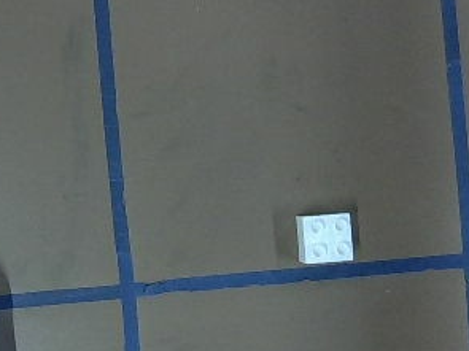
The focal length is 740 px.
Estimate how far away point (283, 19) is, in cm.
51.0
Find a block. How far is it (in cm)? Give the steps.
Pixel: (325, 234)
Edges: (299, 241), (351, 236)
Span in pixels = sqrt((351 - 299)^2 + (241 - 236)^2) = 52 px
True span ≈ 3.5 cm
Depth = focal length * true span / span in pixels = 740 * 3.5 / 52 = 49.8 cm
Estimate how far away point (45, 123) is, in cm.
50.9
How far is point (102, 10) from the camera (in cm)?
50.9
